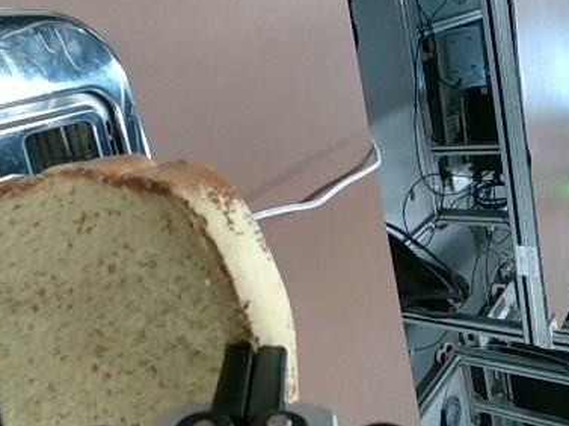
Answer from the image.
The surface at (198,2) sits 56.0 cm from the camera.
The distance between the lens and the surface at (233,123) is 60.3 cm.
Depth comparison of the surface at (166,53) and the surface at (311,228): the farther is the surface at (311,228).
Between the surface at (180,94) and the surface at (316,97), the one lying at greater depth is the surface at (316,97).
The depth of the surface at (432,108) is 237.1 cm.
A string stretched from the surface at (233,123) to the surface at (316,97) would measure 14.4 cm.
